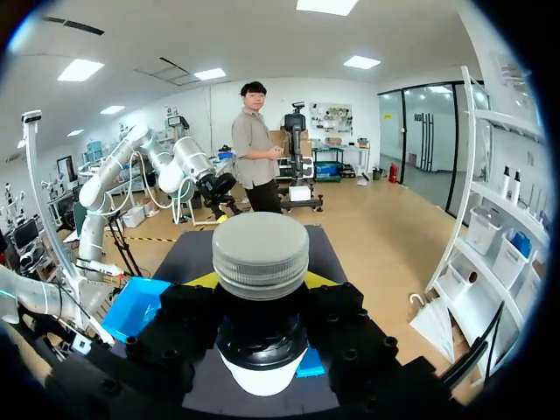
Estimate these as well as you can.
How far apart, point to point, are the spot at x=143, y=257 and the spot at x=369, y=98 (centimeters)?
About 583.6 centimeters, straight-line.
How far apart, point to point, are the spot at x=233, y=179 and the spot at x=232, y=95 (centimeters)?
About 424.0 centimeters, straight-line.
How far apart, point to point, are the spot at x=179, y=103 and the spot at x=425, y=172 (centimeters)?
About 592.1 centimeters, straight-line.
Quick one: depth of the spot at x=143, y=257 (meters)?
1.767 meters, roughly.
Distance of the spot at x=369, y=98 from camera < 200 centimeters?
no
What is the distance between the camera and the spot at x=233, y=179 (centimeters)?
Close to 55.9 centimeters.
